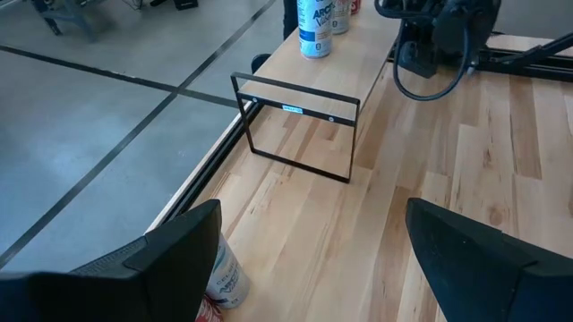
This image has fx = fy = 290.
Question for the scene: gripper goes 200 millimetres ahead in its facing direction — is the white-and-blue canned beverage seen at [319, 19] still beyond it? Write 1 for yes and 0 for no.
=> 1
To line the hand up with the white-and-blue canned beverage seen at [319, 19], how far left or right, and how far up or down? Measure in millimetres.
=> 37 millimetres right, 115 millimetres up
